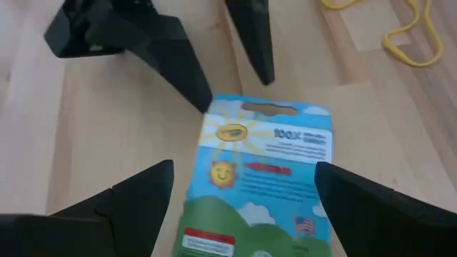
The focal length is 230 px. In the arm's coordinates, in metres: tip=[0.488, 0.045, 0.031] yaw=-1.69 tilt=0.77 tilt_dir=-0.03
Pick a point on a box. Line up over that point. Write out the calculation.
Box: at (260, 181)
Where the gripper would land: (248, 175)
Gap right in the image ≈ 0.006 m
Gap up in the image ≈ -0.003 m
Image right, in the arm's axes = (cos(yaw), sin(yaw)) = (cos(-1.69), sin(-1.69)) = (-0.119, -0.993)
Image up, in the arm's axes = (-sin(yaw), cos(yaw)) = (0.993, -0.119)
Move = gap right × image right + gap up × image up = 0.006 × (-0.119, -0.993) + (-0.003) × (0.993, -0.119) = (-0.004, -0.006) m
Target = tip + move = (0.488, 0.045) + (-0.004, -0.006) = (0.484, 0.039) m
Distance to move = √((-0.004)² + (-0.006)²) = 0.007 m
Already lined up (within 0.02 m)? 0.007 < 0.02, so yes
